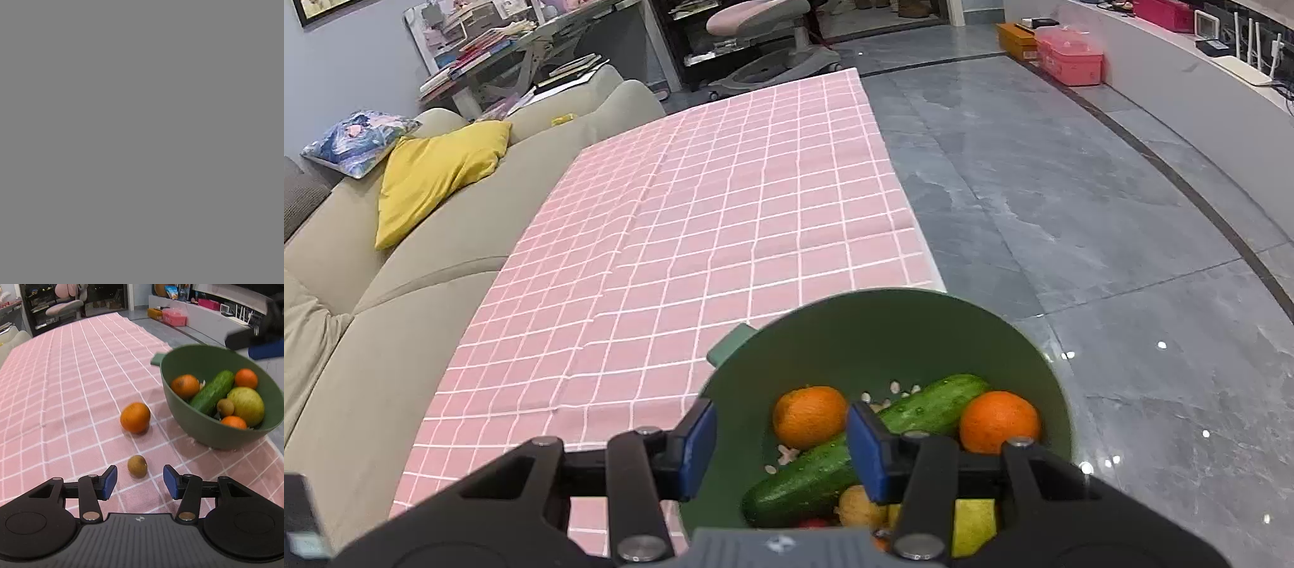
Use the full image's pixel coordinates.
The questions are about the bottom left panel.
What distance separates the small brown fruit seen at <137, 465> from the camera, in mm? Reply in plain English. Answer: From the lens, the small brown fruit seen at <137, 465> is about 187 mm away.
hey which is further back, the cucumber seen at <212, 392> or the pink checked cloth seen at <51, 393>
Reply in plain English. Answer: Between the cucumber seen at <212, 392> and the pink checked cloth seen at <51, 393>, the object deeper in the scene is the pink checked cloth.
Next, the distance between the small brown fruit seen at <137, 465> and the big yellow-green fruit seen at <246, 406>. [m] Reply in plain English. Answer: Measured in 3D, the distance from the small brown fruit seen at <137, 465> to the big yellow-green fruit seen at <246, 406> is 0.175 m.
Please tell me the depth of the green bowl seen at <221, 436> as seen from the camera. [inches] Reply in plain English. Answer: The estimated depth of the green bowl seen at <221, 436> from the camera is 6.5 in.
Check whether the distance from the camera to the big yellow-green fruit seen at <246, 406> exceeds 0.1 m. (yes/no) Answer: yes
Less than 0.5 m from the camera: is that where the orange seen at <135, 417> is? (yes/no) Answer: yes
